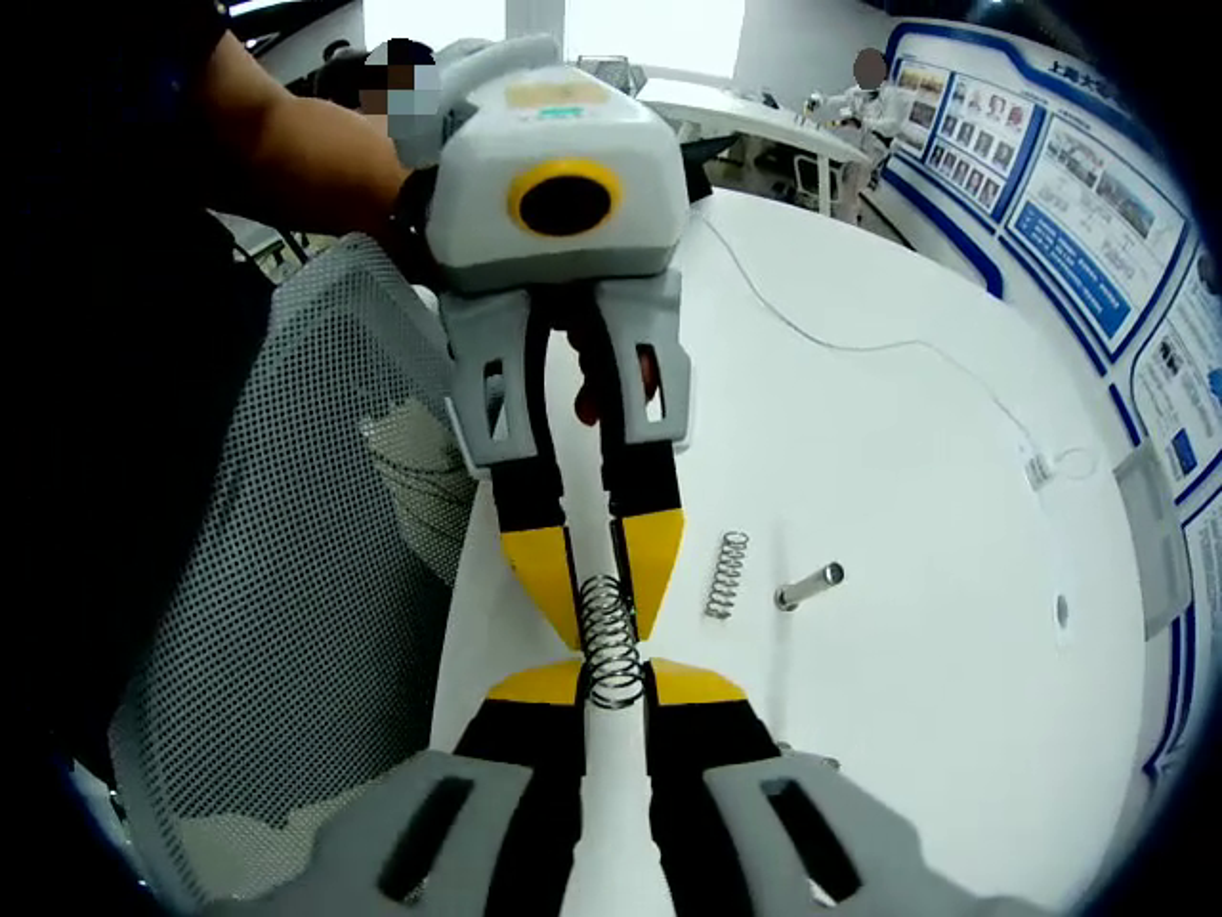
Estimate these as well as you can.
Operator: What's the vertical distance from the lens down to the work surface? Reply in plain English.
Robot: The camera is at 22.7 cm.
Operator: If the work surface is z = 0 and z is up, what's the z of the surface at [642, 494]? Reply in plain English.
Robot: It's 11.4 cm up.
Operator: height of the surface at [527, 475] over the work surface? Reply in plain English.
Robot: Its height is 11.7 cm.
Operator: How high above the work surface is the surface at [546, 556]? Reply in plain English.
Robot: It's 10.6 cm up.
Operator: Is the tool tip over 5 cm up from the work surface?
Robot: yes
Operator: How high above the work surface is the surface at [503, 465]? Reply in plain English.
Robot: It's 11.9 cm up.
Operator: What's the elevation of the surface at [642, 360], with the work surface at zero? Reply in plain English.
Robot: Its height is 13.1 cm.
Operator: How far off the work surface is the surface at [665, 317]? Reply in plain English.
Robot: Its height is 14.1 cm.
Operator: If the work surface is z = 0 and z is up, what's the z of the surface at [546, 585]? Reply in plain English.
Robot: It's 10.1 cm up.
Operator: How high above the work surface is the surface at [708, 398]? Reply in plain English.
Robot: It's 0.0 cm up.
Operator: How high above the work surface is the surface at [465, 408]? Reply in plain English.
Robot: It's 13.0 cm up.
